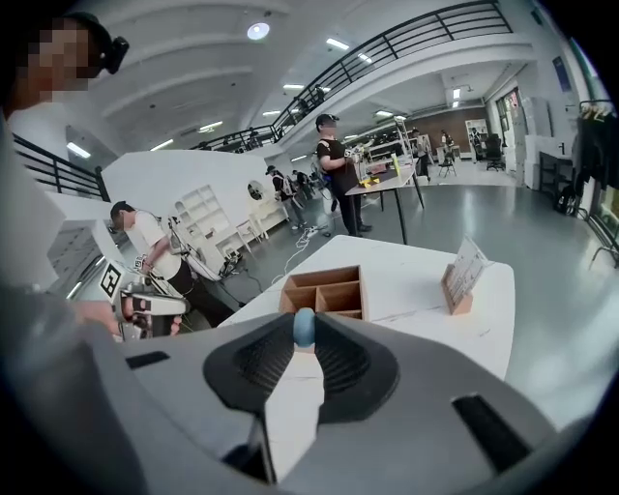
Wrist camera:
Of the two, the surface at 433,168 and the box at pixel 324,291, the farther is the surface at 433,168.
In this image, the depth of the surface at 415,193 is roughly 2.73 m.
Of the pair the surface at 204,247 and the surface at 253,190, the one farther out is the surface at 253,190.
